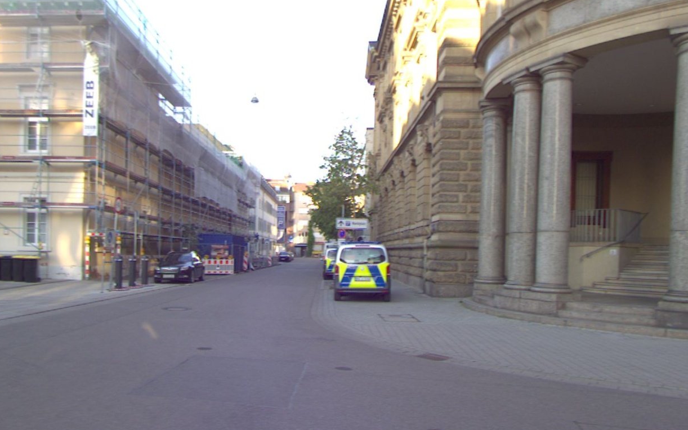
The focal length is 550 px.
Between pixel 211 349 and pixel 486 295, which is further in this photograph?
pixel 486 295

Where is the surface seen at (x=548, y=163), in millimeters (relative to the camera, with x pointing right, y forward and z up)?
(4759, 13885, 1131)

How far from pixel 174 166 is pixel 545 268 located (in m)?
32.8

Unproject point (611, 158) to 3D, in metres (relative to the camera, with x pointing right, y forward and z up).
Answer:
(9.41, 21.19, 1.86)

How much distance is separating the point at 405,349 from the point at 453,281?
11345 mm

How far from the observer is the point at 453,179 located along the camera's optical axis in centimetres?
2067

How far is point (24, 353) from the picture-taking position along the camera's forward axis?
22.8 ft

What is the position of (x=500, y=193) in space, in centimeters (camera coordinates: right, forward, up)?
(485, 1824, 61)

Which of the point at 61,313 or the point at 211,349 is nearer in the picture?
the point at 211,349

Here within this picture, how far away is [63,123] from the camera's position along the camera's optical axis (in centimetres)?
2463

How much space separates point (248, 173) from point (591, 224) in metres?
55.5

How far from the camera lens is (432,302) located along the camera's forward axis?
16.7m

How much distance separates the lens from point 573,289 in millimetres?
16202

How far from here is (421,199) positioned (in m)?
25.0

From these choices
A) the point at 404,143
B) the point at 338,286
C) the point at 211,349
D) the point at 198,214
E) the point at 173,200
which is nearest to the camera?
the point at 211,349

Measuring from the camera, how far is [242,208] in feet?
248

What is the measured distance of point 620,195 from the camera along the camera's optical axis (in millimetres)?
21121

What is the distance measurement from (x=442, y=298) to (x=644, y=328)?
681 centimetres

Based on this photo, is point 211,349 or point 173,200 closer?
point 211,349

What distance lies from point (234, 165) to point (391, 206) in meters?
26.9

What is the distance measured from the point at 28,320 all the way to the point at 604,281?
15404mm

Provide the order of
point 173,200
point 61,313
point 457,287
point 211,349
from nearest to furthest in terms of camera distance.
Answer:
point 211,349, point 61,313, point 457,287, point 173,200

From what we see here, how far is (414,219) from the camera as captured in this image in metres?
26.1
